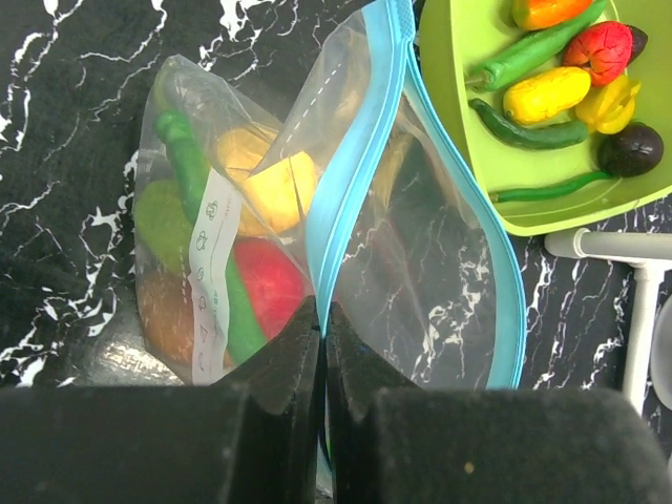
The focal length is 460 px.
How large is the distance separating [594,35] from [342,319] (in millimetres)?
539

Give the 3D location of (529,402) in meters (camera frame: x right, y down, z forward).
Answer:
(0.014, 0.011, 0.033)

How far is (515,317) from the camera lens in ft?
0.577

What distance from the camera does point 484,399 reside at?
0.034 meters

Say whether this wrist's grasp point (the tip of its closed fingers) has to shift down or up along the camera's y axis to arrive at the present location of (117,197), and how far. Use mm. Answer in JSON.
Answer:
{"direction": "up", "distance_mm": 60}

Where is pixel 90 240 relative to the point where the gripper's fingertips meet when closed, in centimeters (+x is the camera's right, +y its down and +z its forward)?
(-17.8, -2.7, 18.5)

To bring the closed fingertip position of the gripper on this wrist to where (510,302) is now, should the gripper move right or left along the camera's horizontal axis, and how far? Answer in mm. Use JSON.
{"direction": "right", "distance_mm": 72}

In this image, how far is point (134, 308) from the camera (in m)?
0.350

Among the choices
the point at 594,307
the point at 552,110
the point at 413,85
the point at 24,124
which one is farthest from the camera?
the point at 594,307

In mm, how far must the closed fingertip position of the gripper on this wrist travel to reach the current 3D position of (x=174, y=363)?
252

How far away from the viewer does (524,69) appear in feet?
1.610

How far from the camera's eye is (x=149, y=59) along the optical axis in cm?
34.7

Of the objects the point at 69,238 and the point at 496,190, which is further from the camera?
the point at 496,190

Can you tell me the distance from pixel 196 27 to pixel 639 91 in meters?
0.538

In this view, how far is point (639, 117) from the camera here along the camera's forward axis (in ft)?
1.887

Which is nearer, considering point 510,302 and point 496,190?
point 510,302

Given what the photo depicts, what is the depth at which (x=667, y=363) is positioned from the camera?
67.1 centimetres

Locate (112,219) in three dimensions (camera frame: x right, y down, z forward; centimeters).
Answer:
(-16.9, -2.4, 34.1)

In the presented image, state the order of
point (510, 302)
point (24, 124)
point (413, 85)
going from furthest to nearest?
point (24, 124) > point (510, 302) > point (413, 85)

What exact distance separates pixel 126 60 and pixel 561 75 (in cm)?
43.3

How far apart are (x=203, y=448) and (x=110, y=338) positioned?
1.170 feet

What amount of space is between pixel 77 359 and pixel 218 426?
0.359m

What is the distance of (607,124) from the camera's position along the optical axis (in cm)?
52.7

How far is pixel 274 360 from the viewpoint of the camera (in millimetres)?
93

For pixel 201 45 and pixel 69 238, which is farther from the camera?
pixel 201 45

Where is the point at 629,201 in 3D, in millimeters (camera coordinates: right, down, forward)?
(332, -58, 515)

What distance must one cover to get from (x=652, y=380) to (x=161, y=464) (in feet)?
2.665
